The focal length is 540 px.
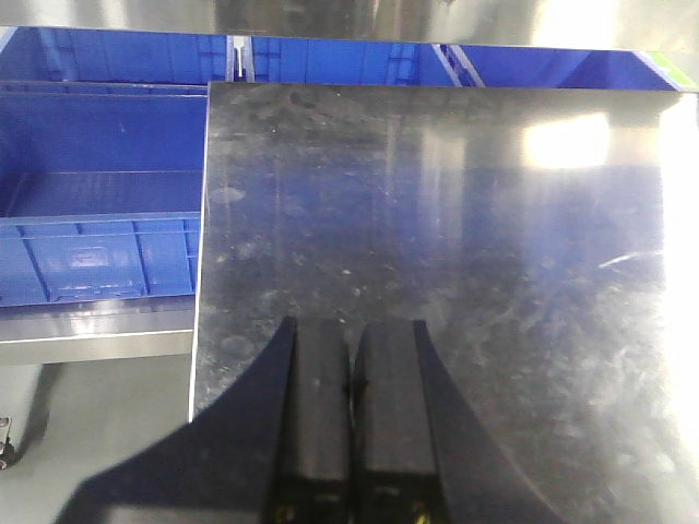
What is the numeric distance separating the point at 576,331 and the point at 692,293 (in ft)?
0.33

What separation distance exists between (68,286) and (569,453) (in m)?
0.69

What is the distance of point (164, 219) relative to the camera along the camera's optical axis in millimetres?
694

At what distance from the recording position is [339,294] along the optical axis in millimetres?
332

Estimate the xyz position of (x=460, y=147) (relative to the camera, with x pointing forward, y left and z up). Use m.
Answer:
(0.463, -0.108, 0.078)

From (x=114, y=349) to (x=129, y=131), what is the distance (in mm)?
453

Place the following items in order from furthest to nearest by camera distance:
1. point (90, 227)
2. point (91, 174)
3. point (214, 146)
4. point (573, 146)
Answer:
point (91, 174) → point (90, 227) → point (573, 146) → point (214, 146)

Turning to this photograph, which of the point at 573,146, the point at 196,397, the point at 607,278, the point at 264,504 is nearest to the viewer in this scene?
the point at 264,504

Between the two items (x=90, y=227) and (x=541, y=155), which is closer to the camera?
(x=541, y=155)

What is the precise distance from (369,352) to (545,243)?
0.31 metres

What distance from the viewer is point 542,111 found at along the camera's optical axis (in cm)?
52.3

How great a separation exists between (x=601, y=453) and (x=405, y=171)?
0.786 ft

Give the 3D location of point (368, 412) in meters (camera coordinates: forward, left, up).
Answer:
(0.088, -0.005, -0.028)

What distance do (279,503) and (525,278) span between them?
310 mm

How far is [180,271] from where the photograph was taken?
0.76 meters

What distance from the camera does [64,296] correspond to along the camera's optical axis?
76.7cm

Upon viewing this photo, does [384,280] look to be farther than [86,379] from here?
No

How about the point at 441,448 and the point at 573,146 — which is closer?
the point at 441,448

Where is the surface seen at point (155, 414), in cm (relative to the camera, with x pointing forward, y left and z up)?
(110.6, 36.7, -36.1)

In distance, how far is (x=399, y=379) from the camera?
0.312 feet

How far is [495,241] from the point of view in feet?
1.24

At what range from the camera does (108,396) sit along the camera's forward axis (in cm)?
112.3

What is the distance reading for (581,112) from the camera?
0.54 meters
